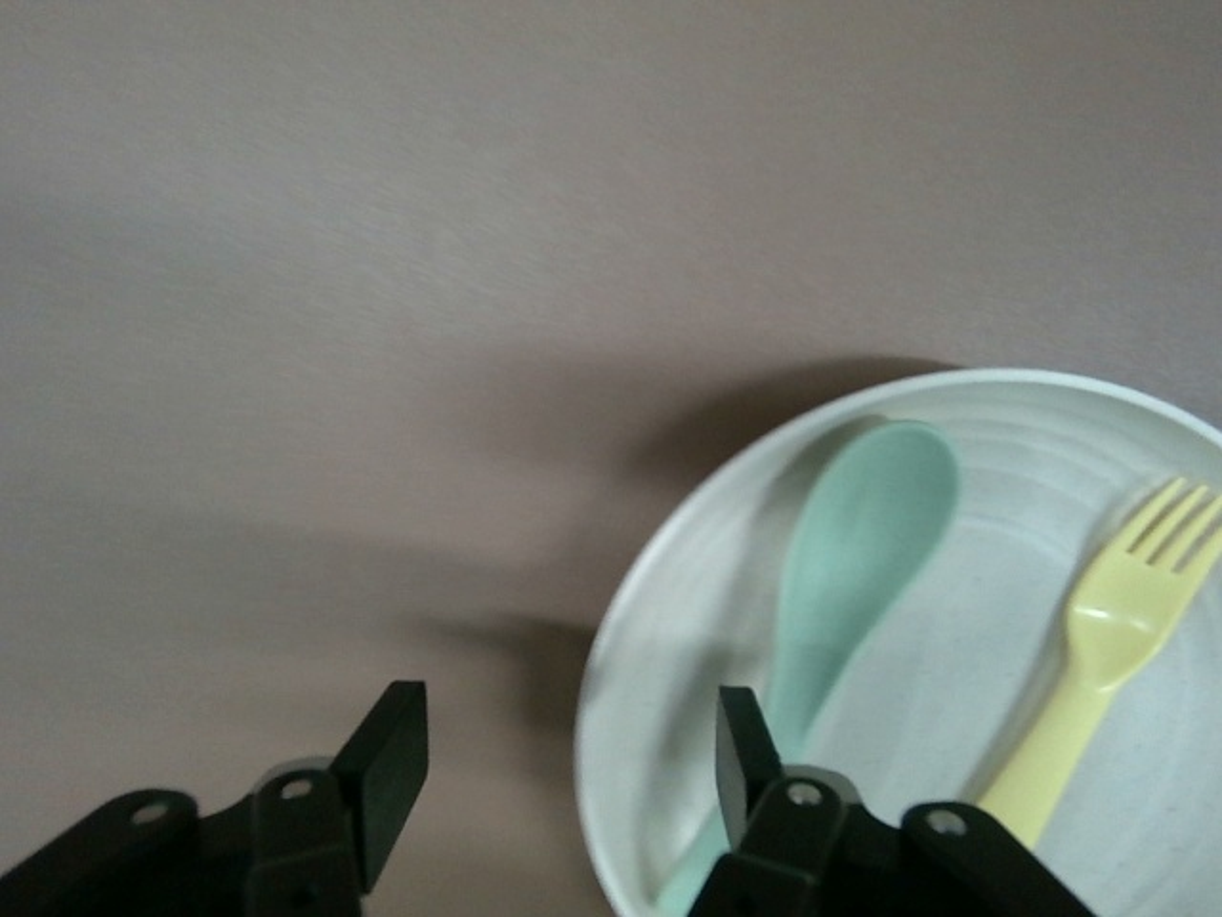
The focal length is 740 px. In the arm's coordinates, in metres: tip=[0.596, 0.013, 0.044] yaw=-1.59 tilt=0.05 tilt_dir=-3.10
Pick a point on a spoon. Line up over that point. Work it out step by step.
Spoon: pixel (875, 514)
Going straight down, the gripper lands at: (577, 685)
Gap right in the picture ~ 0.078 m
Gap up in the picture ~ 0.045 m
Picture right, in the arm's axes = (cos(yaw), sin(yaw)) = (cos(-1.59), sin(-1.59)) = (-0.019, -1.000)
Picture up, in the arm's axes = (-sin(yaw), cos(yaw)) = (1.000, -0.019)
Move = gap right * picture right + gap up * picture up = 0.078 * (-0.019, -1.000) + 0.045 * (1.000, -0.019) = (0.044, -0.079) m
Target = tip + move = (0.596, 0.013) + (0.044, -0.079) = (0.640, -0.066) m
Length of the move = sqrt(0.044**2 + (-0.079)**2) = 0.090 m
Already lined up (within 0.02 m)? 0.090 >= 0.02, so no
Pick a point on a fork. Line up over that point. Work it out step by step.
Fork: pixel (1127, 602)
Going straight down, the gripper lands at: (577, 685)
Gap right in the picture ~ 0.150 m
Gap up in the picture ~ 0.018 m
Picture right, in the arm's axes = (cos(yaw), sin(yaw)) = (cos(-1.59), sin(-1.59)) = (-0.019, -1.000)
Picture up, in the arm's axes = (-sin(yaw), cos(yaw)) = (1.000, -0.019)
Move = gap right * picture right + gap up * picture up = 0.150 * (-0.019, -1.000) + 0.018 * (1.000, -0.019) = (0.015, -0.150) m
Target = tip + move = (0.596, 0.013) + (0.015, -0.150) = (0.611, -0.137) m
Length of the move = sqrt(0.015**2 + (-0.150)**2) = 0.151 m
Already lined up (within 0.02 m)? 0.151 >= 0.02, so no
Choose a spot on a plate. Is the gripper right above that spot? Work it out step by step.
Plate: pixel (1062, 449)
Going straight down, the gripper lands at: (577, 685)
Gap right in the picture ~ 0.131 m
Gap up in the picture ~ 0.060 m
Picture right, in the arm's axes = (cos(yaw), sin(yaw)) = (cos(-1.59), sin(-1.59)) = (-0.019, -1.000)
Picture up, in the arm's axes = (-sin(yaw), cos(yaw)) = (1.000, -0.019)
Move = gap right * picture right + gap up * picture up = 0.131 * (-0.019, -1.000) + 0.060 * (1.000, -0.019) = (0.058, -0.132) m
Target = tip + move = (0.596, 0.013) + (0.058, -0.132) = (0.654, -0.119) m
Length of the move = sqrt(0.058**2 + (-0.132)**2) = 0.144 m
Lined up (within 0.02 m)? 0.144 >= 0.02, so no
